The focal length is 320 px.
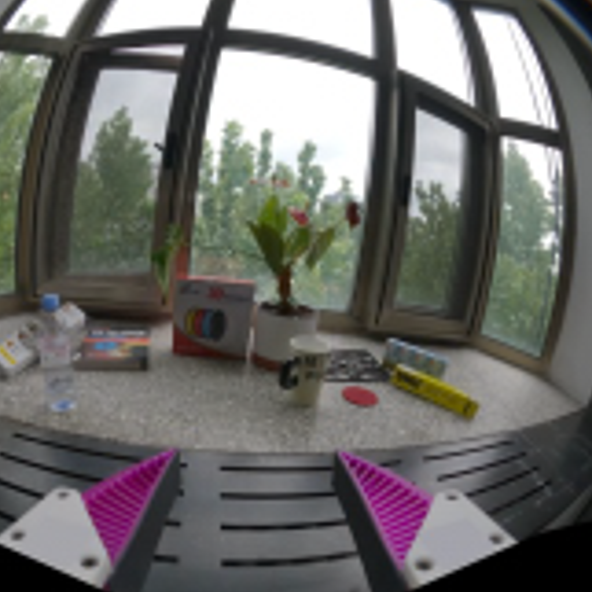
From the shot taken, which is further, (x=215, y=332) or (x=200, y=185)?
(x=200, y=185)

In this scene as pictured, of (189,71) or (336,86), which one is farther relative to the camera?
(336,86)

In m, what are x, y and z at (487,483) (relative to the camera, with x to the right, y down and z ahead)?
(0.373, 0.328, 0.439)

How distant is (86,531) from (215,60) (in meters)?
1.32

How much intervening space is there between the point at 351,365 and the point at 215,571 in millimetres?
730

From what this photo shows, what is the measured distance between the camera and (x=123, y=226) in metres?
0.99

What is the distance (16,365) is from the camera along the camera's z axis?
0.50 m

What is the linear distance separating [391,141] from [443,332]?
0.81 metres

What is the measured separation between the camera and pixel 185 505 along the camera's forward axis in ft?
1.10

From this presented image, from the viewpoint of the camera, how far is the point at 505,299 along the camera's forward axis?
4.318ft

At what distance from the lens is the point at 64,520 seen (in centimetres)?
6.0

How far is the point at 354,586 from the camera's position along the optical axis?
0.24m

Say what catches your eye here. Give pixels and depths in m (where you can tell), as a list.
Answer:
- potted plant (292, 262): 0.843 m
- clear plastic water bottle (60, 347)
- stone window sill (215, 395)

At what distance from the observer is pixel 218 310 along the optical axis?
2.684 ft

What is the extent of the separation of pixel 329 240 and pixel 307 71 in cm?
76.7

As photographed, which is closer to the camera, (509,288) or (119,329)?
(119,329)

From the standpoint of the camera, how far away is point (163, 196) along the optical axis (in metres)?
0.94

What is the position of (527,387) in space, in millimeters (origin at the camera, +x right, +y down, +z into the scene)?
(913, 311, 954)
